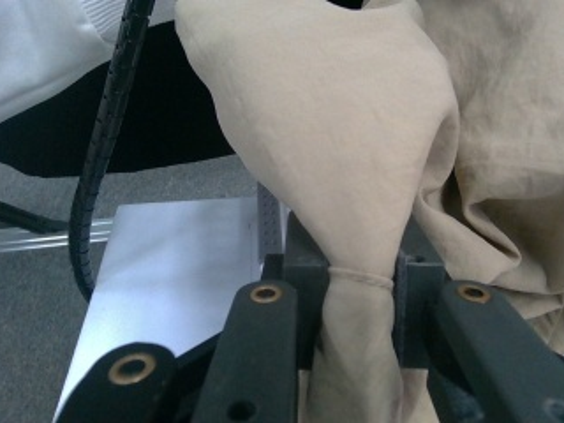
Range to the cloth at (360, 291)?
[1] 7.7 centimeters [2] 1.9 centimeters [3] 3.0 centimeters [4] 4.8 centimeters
1
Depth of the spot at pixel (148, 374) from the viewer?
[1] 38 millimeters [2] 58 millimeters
2
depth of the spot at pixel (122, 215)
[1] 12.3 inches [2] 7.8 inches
1
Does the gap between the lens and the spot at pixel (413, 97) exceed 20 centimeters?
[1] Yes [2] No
2
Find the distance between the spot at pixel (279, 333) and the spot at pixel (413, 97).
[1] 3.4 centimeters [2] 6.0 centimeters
2
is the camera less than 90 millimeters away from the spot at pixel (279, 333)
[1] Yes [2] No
1
